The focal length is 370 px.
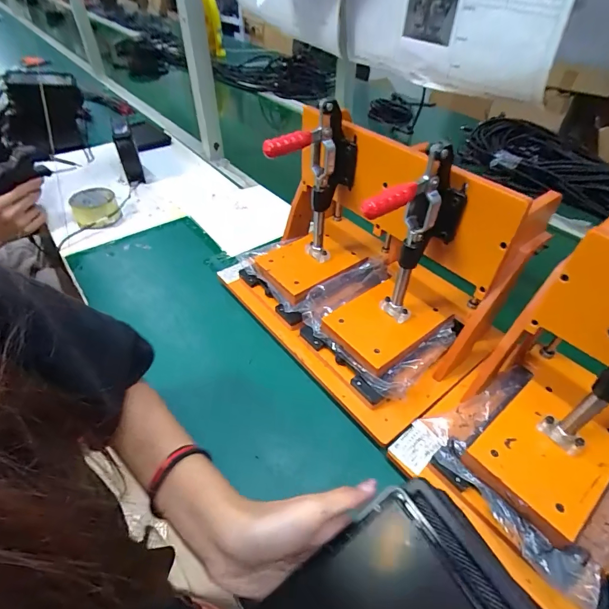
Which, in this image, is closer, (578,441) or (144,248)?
(578,441)

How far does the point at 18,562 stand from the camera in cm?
35.5

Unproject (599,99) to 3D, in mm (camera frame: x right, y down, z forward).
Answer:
(1455, -1010, 1828)

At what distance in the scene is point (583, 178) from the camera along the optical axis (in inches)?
33.40

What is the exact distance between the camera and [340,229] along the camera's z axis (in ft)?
2.127

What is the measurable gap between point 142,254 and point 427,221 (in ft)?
1.733

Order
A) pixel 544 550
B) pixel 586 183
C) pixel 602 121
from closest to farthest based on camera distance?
pixel 544 550, pixel 586 183, pixel 602 121

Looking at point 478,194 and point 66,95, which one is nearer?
point 478,194

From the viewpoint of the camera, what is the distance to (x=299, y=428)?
0.467 meters

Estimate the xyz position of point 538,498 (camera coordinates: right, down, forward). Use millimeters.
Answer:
(213, 177, 337)

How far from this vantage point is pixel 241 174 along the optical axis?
939 millimetres

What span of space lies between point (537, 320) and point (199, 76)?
858 millimetres

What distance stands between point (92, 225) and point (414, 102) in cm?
115.2

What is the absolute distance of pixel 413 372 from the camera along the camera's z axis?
0.464 meters

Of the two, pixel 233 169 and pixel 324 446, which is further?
pixel 233 169

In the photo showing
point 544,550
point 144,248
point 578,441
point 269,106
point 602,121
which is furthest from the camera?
point 602,121

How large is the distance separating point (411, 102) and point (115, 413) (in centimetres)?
139.7

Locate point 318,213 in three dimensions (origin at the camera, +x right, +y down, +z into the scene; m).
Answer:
(0.020, -0.129, 0.527)

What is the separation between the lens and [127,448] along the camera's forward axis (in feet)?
0.982

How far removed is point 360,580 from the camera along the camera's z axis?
0.891 feet

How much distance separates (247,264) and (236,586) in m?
0.442

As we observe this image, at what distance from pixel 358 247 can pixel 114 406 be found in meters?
0.409

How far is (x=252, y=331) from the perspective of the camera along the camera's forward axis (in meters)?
0.565
